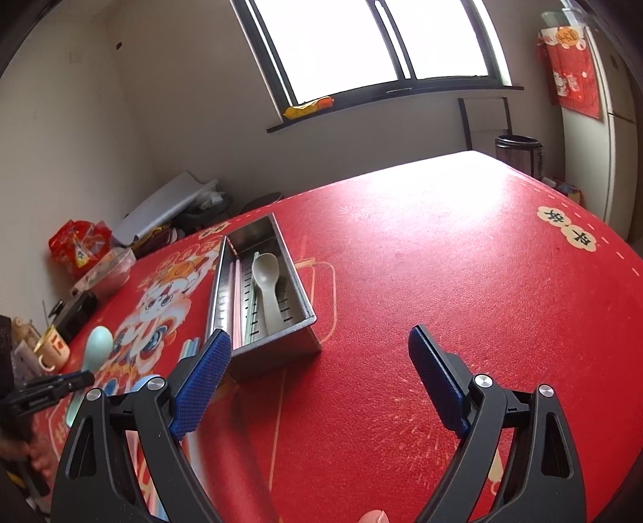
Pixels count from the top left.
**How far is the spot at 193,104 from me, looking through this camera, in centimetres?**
103.2 centimetres

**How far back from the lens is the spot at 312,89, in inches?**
43.6 inches

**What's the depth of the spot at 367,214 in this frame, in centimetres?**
37.9 centimetres

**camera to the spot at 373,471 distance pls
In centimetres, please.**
10.6 centimetres

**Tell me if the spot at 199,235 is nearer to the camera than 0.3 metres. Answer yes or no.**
no

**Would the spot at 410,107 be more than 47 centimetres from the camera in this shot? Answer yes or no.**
yes

